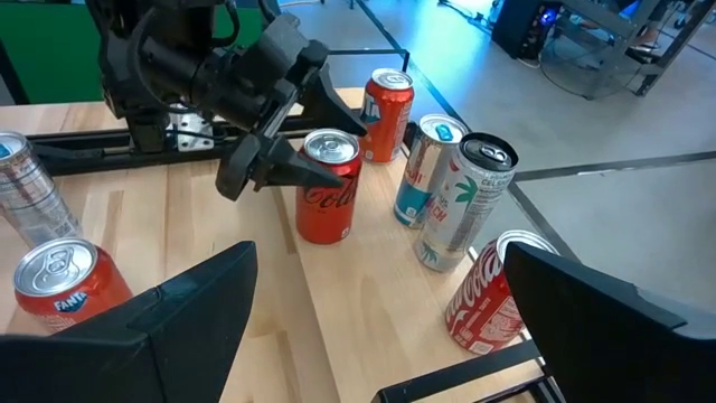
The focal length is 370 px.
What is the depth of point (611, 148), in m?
2.284
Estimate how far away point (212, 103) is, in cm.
31.7
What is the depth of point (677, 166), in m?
2.225
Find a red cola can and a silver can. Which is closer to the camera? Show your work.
Red cola can: at (388, 87), depth ≈ 45.4 cm
Silver can: at (483, 161), depth ≈ 31.4 cm
Compare the depths: 31.4 < 45.4
Closer: silver can
